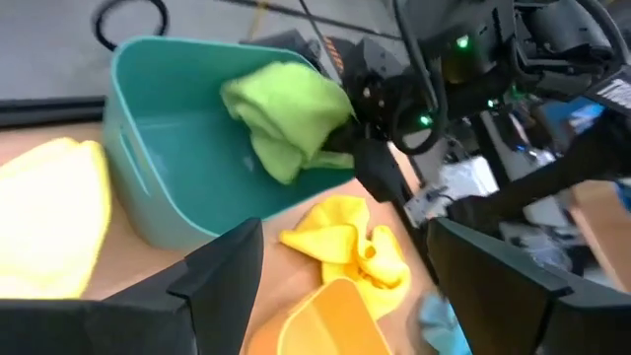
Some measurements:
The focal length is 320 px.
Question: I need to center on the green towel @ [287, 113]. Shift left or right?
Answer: Pretty sure it's left.

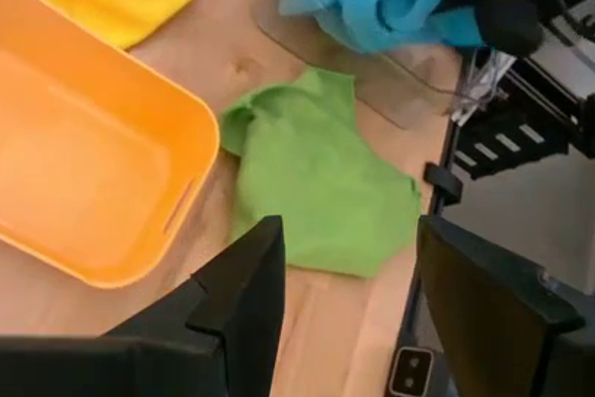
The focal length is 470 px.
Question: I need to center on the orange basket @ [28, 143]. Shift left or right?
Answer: Pretty sure it's left.

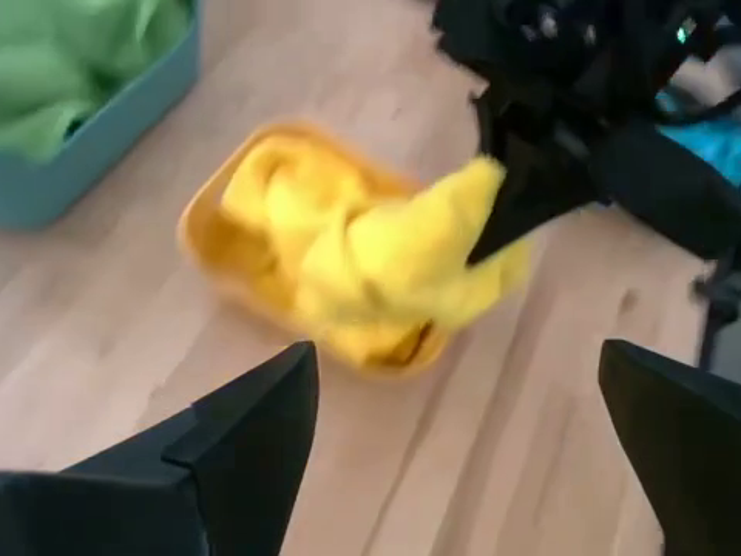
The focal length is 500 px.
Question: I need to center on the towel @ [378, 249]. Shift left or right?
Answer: Pretty sure it's left.

